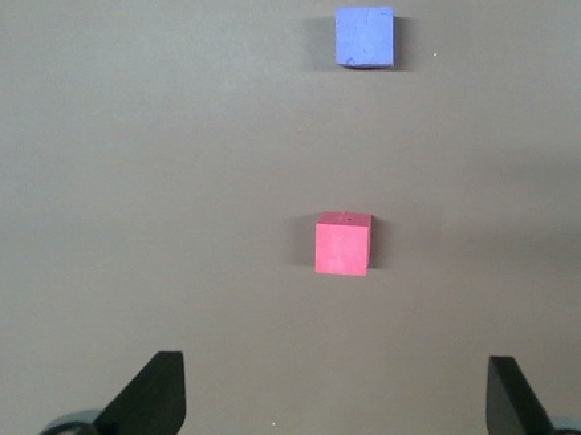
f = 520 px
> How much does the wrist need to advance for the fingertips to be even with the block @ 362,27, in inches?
15.6 inches
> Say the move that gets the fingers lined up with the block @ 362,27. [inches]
Right 0.1 inches / up 7.9 inches
